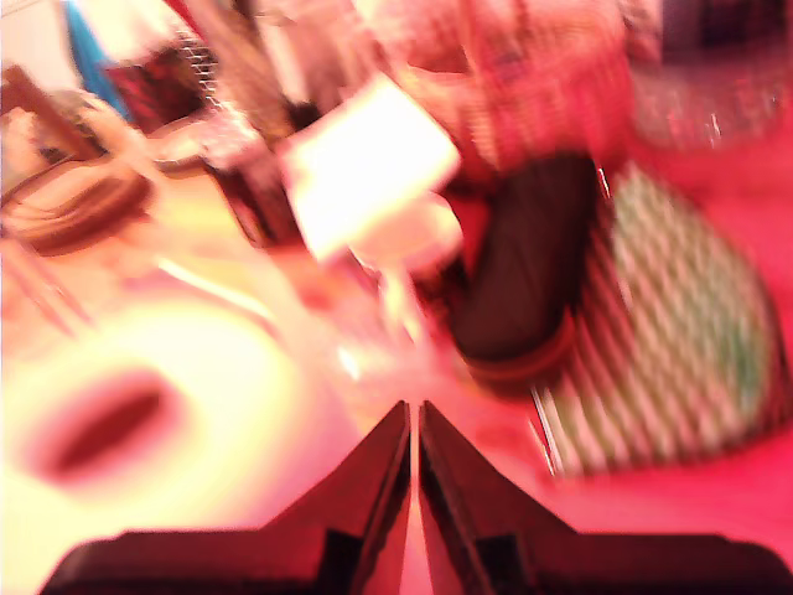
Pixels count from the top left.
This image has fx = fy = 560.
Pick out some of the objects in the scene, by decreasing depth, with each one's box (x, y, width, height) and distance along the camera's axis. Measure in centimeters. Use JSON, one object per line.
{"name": "clear glass container", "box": [620, 0, 172, 149], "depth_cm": 49.6}
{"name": "red woven basket", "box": [392, 0, 240, 178], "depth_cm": 47.4}
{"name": "green patterned pouch", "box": [534, 165, 259, 310], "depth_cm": 35.2}

